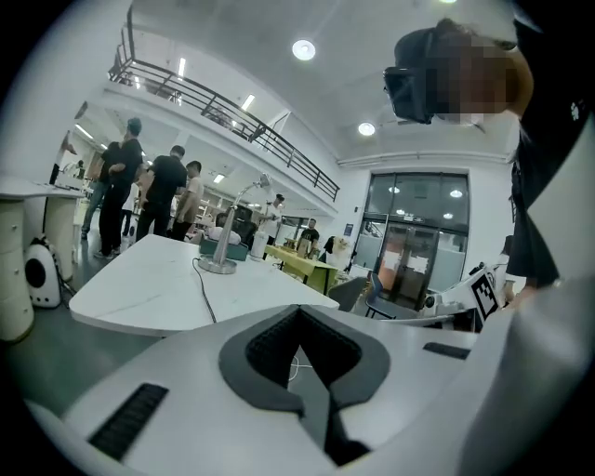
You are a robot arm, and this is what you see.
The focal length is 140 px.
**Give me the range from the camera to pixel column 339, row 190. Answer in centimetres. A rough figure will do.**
Close to 544 cm.

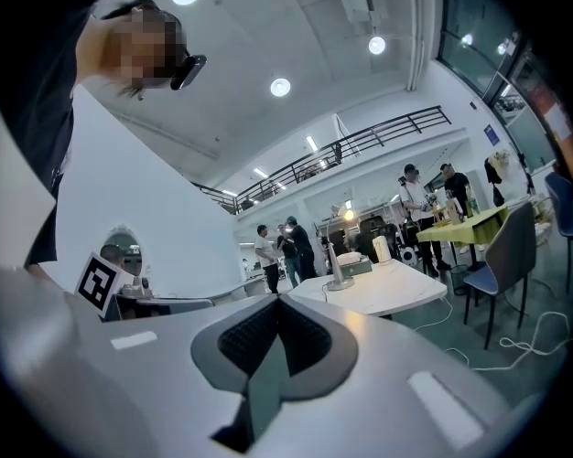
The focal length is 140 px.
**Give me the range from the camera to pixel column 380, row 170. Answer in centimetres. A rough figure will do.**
Close to 287 cm.

